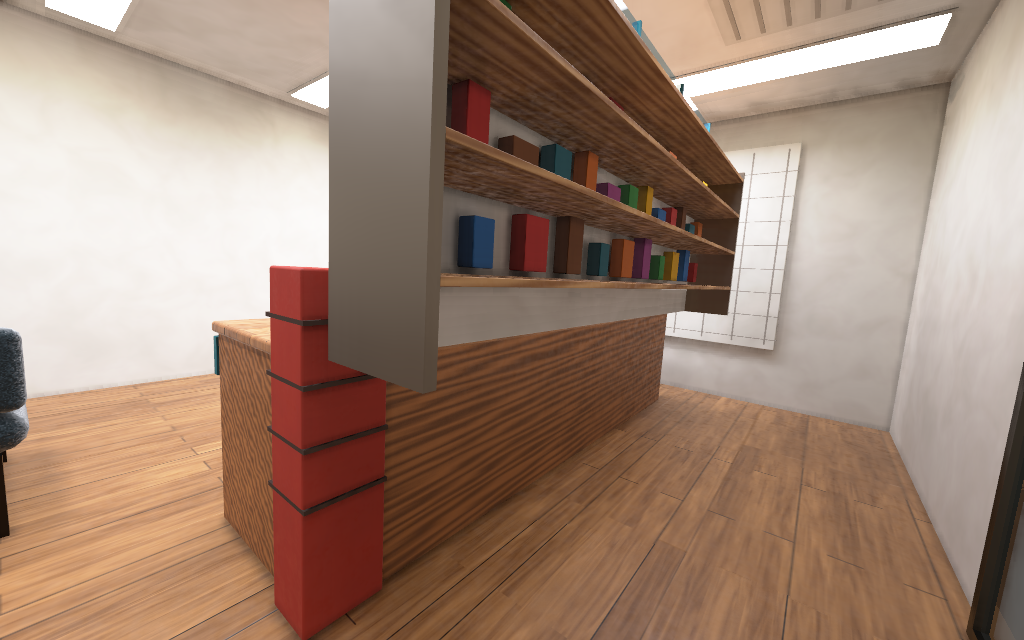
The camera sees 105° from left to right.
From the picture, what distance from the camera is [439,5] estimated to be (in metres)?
0.80

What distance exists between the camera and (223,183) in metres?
4.08

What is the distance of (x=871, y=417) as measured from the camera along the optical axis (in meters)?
3.67

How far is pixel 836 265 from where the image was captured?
3766 mm

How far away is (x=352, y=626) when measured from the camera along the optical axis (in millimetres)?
1368

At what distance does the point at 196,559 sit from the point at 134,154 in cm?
374.9

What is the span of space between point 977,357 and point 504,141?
2464 mm

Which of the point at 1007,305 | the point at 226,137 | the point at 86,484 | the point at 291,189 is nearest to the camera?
the point at 1007,305

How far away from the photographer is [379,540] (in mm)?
1489

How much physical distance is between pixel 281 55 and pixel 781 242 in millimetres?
4971

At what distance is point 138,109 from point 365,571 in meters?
4.46

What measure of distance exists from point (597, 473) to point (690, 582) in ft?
2.98

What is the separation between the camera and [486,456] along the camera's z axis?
1988 millimetres

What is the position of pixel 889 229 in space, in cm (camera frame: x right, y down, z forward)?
(335.6, -80.5, 352.8)

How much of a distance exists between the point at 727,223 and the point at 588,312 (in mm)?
2214

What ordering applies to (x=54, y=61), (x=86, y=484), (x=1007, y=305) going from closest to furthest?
(x=1007, y=305) → (x=86, y=484) → (x=54, y=61)

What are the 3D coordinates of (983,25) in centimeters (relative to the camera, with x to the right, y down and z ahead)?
(305.0, -190.5, 256.7)

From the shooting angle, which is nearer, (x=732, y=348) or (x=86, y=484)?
(x=86, y=484)

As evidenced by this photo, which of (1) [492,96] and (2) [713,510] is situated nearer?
(1) [492,96]

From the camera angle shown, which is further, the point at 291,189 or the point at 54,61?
the point at 291,189

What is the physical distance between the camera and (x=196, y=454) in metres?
2.48

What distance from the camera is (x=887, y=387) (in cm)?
359.6

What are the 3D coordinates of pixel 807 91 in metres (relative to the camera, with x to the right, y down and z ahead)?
(2.646, -2.046, 3.553)
